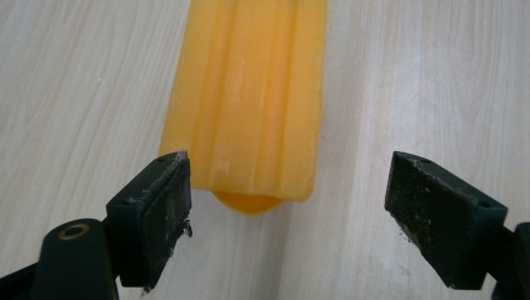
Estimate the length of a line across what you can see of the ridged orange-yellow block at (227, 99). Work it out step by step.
Actual span ≈ 7.2 cm
Edge pixels: (171, 93), (320, 110)
Span in pixels = sqrt((320 - 171)^2 + (110 - 93)^2) = 150 px
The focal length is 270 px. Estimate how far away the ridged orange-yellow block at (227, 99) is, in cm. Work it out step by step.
Depth = focal length * actual span / span in pixels = 270 * 7.2 / 150 = 13.0 cm
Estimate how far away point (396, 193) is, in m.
0.093
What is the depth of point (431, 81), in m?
0.208
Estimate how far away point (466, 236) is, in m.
0.065
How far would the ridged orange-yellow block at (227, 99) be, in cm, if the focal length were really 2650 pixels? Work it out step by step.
Depth = focal length * actual span / span in pixels = 2650 * 7.2 / 150 = 127.2 cm
